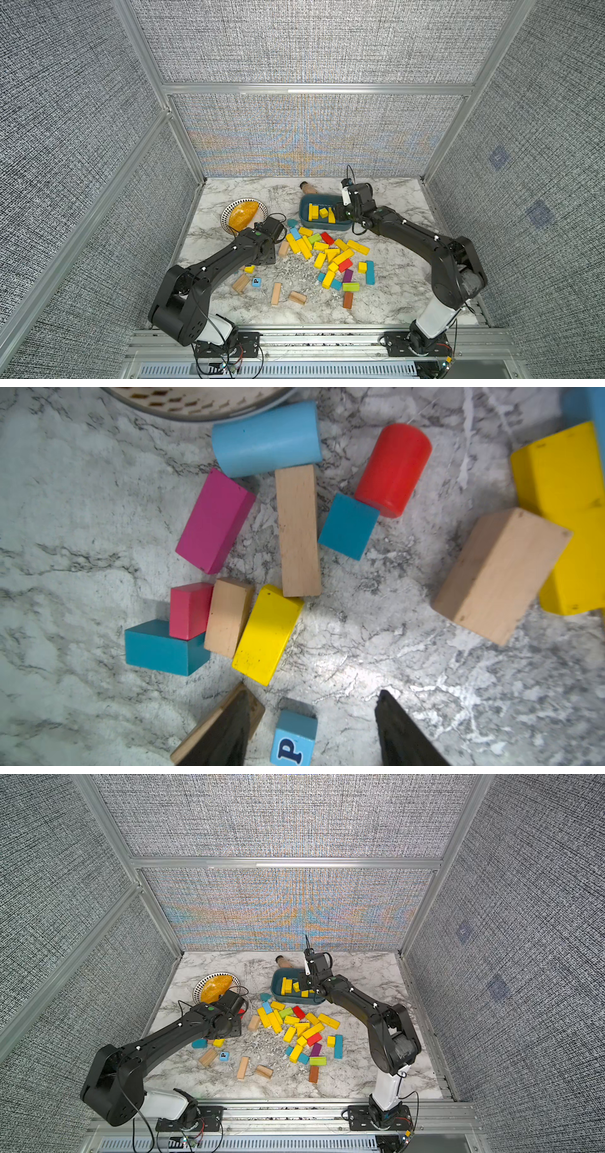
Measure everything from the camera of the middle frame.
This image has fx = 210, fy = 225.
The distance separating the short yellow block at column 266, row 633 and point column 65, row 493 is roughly 0.193 m.
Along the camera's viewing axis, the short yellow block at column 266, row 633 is 0.142 m out.
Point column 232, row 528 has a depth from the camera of 0.140 m.
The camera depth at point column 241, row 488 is 0.132 m.
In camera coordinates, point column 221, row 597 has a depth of 0.146 m.
